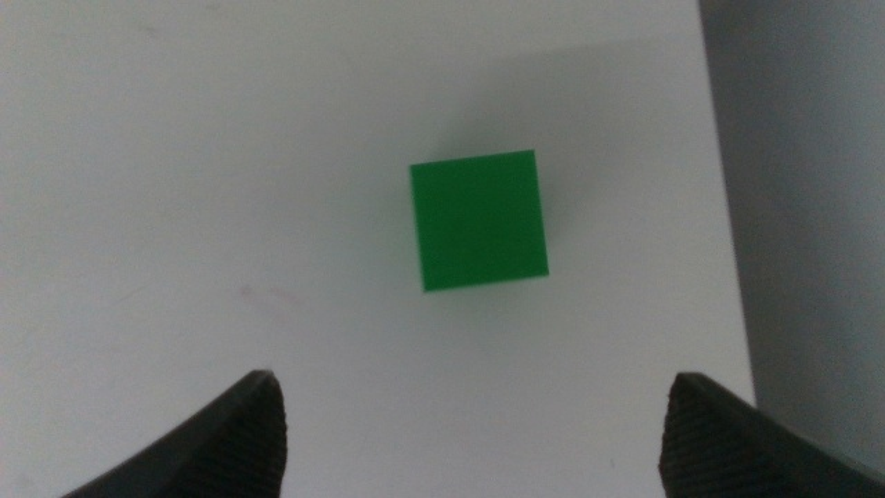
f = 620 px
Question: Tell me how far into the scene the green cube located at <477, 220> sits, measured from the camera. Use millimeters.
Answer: The depth is 238 millimeters.

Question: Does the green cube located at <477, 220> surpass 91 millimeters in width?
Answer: no

